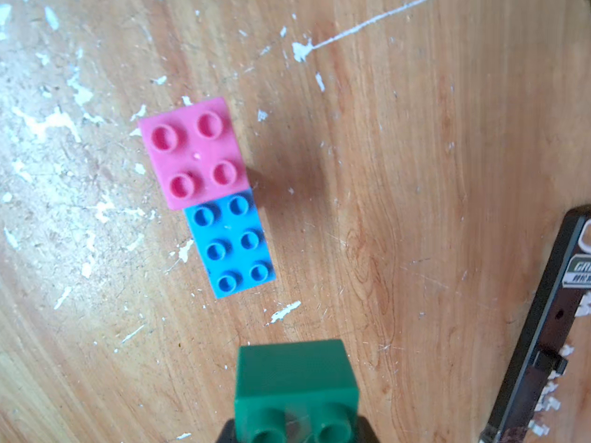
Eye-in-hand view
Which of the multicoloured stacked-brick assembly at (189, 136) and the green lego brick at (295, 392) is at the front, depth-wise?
The green lego brick

